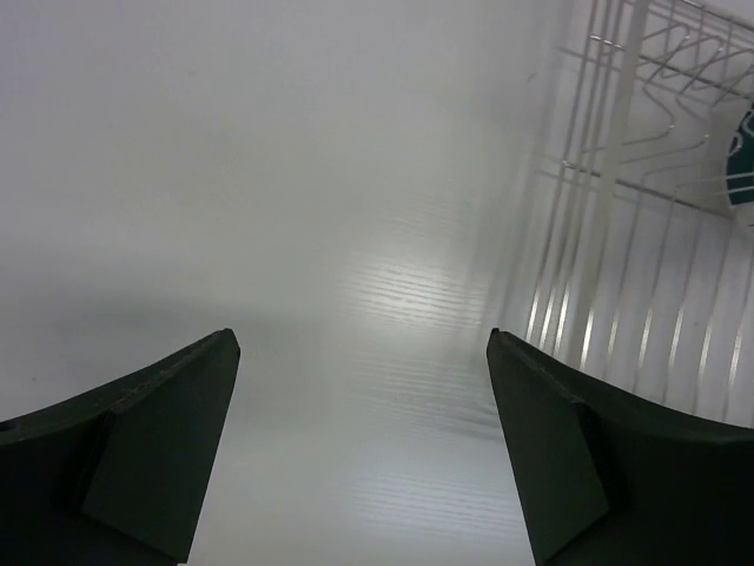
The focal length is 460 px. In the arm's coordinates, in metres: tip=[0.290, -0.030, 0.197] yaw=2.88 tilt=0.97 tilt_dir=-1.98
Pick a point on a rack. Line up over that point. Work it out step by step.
Rack: pixel (636, 177)
Spot straight below the gripper: (316, 332)
Gap right in the picture ≈ 0.269 m
Gap up in the picture ≈ 0.127 m
Picture right, in the arm's axes = (cos(yaw), sin(yaw)) = (cos(2.88), sin(2.88)) = (-0.966, 0.259)
Picture up, in the arm's axes = (-sin(yaw), cos(yaw)) = (-0.259, -0.966)
Move = gap right * picture right + gap up * picture up = 0.269 * (-0.966, 0.259) + 0.127 * (-0.259, -0.966) = (-0.293, -0.053) m
Goal = tip + move = (0.290, -0.030) + (-0.293, -0.053) = (-0.003, -0.083) m
Length of the move = sqrt((-0.293)^2 + (-0.053)^2) = 0.298 m
Lined up before moving (within 0.02 m)? 0.298 >= 0.02, so no
